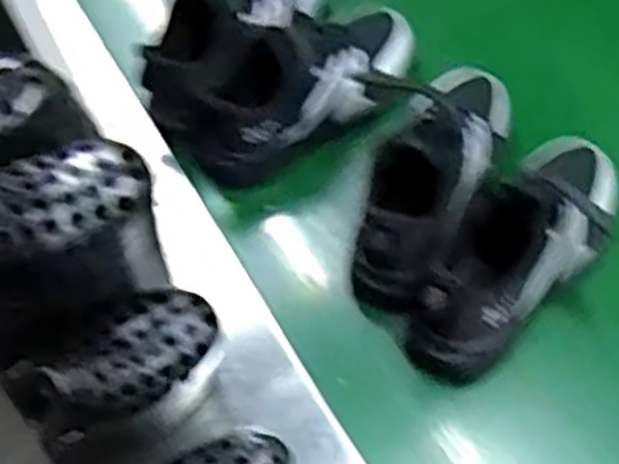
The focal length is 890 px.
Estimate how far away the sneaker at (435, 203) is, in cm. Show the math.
Edges: (483, 70), (358, 301)
True size parallel to the image plane ≈ 20.5 cm
Size in pixels = √((483 − 358)² + (301 − 70)²) = 263 px
Distance = focal length × true size ÷ size in pixels = 890 × 20.5 ÷ 263 = 69.4 cm
